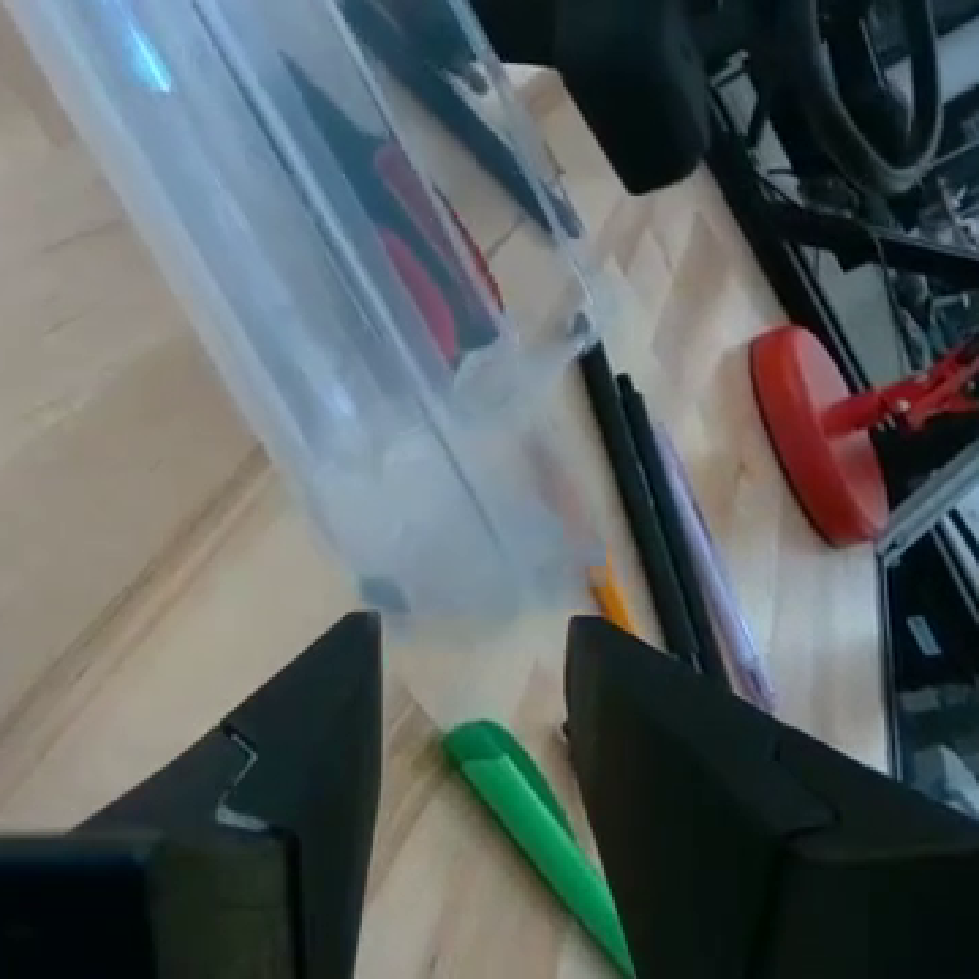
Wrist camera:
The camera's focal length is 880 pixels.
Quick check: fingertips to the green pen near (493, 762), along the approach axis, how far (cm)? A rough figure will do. Approx. 8 cm.
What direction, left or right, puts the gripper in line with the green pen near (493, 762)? Going by the photo, right.
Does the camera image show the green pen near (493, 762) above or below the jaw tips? In the camera image, the green pen near (493, 762) is below the jaw tips.
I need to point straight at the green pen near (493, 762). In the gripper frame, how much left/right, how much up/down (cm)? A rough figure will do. You'd move 1 cm right and 8 cm down.
